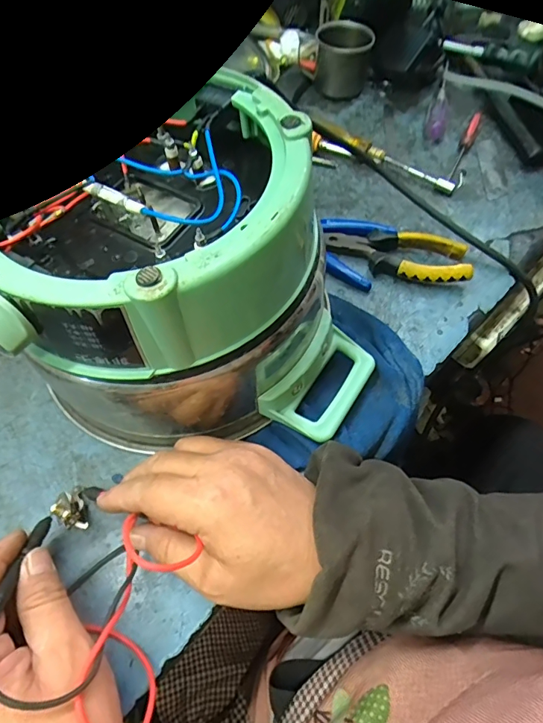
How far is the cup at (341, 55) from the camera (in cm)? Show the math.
Endpoints: (344, 19), (345, 100)
True size ≈ 10.1 cm
Apparent size = √((345 - 344)² + (100 - 19)²) = 81 px
Focal length ≈ 450 px
Depth = focal length · true size / apparent size = 450 · 10.1 / 81 = 56.1 cm
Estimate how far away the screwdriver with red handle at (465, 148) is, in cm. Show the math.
Endpoints: (481, 112), (448, 178)
True size ≈ 8.4 cm
Apparent size = √((481 - 448)² + (178 - 112)²) = 74 px
Depth = focal length · true size / apparent size = 450 · 8.4 / 74 = 51.1 cm
